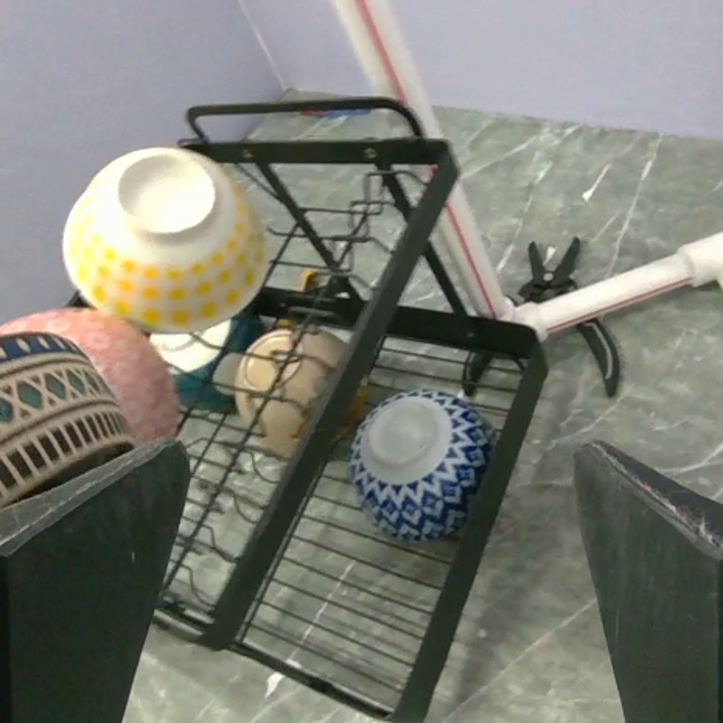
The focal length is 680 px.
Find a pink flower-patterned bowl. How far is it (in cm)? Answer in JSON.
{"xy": [129, 364], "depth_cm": 34.7}
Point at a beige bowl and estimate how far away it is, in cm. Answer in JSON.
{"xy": [303, 369], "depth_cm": 53.4}
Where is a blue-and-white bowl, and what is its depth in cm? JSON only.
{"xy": [202, 356], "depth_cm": 58.6}
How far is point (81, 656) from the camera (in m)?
0.103
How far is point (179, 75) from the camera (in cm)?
84.7
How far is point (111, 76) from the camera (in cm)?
78.0
